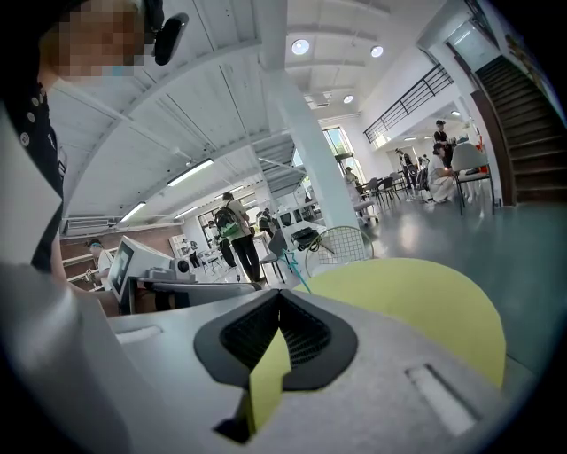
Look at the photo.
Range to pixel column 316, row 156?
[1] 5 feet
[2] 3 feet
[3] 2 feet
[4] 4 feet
[4]
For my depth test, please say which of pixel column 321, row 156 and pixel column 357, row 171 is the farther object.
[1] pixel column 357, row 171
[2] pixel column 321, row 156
[1]
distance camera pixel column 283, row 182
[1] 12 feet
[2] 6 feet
[2]
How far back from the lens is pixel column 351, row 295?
1 foot
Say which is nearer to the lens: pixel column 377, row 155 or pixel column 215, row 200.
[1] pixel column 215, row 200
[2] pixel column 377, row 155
[1]
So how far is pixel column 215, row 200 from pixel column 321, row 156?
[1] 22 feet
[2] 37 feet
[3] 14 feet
[3]
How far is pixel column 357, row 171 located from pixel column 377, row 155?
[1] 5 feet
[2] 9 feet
[1]
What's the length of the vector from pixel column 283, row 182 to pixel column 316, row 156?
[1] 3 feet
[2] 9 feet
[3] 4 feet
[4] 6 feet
[1]
